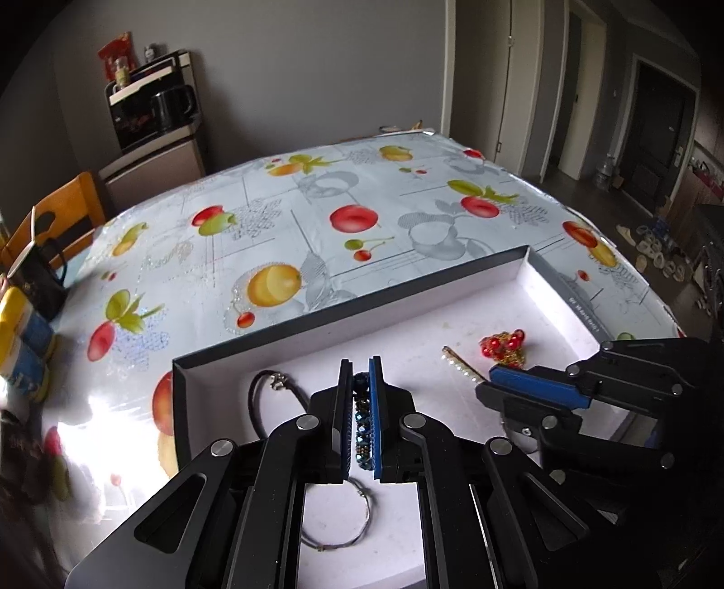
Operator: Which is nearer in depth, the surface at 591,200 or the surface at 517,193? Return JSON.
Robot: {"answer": "surface at 517,193"}
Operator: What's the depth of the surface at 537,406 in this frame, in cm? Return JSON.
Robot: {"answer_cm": 10}
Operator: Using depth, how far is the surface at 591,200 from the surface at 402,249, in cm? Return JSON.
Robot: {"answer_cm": 293}
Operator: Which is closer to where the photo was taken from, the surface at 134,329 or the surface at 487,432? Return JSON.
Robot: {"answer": "surface at 487,432"}
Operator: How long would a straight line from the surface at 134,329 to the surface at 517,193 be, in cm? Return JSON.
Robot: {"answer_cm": 53}
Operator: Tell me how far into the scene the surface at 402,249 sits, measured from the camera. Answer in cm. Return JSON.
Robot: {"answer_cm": 27}
